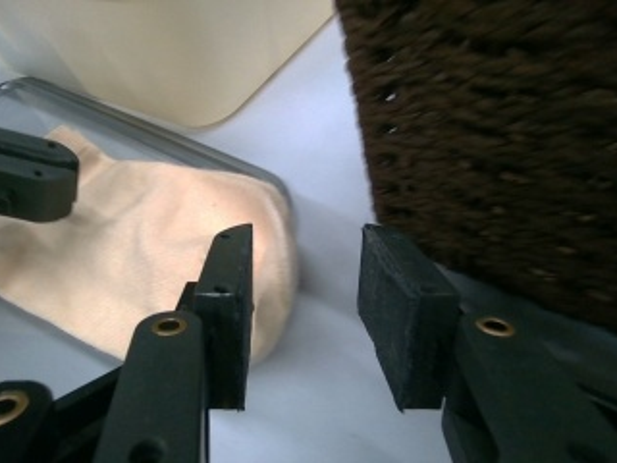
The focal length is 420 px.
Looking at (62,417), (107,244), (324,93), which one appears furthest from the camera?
(324,93)

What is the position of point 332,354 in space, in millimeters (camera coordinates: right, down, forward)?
(7, 39, 133)

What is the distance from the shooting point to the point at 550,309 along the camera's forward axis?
0.126 m

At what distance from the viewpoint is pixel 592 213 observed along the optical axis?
97mm

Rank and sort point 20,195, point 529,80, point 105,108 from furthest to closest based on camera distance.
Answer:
1. point 105,108
2. point 20,195
3. point 529,80

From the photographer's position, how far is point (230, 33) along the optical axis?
0.194 meters

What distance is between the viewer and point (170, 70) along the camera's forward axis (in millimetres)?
187

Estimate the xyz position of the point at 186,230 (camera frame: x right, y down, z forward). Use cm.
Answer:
(-4.8, 0.0, 16.1)

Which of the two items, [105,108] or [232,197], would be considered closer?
[232,197]

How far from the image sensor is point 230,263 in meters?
0.082

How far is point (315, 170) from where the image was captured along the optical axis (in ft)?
0.607

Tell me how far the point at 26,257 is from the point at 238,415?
11.8 centimetres

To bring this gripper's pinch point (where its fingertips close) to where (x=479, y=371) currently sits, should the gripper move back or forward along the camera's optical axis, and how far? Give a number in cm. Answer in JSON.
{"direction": "back", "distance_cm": 5.4}

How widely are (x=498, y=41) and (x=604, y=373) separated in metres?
0.092

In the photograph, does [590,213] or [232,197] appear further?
[232,197]

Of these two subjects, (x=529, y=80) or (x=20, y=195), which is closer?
(x=529, y=80)

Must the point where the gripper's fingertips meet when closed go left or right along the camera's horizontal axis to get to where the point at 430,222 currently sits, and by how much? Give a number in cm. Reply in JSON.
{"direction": "right", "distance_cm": 3.8}

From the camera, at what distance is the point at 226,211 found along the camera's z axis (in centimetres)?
16.3

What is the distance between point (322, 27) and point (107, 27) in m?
0.130

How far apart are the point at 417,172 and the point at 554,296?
5.1 cm

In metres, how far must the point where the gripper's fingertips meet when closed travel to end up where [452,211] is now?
0.044

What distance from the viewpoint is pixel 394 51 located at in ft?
0.302

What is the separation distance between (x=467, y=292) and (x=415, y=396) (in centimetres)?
7.3

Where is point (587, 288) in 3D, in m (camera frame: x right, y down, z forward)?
(0.071, 0.015, 0.113)

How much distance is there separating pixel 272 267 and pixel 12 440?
9.0cm

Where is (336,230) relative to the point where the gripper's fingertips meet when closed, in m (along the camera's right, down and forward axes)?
(0.011, -0.007, 0.050)

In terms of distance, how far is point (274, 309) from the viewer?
0.127m
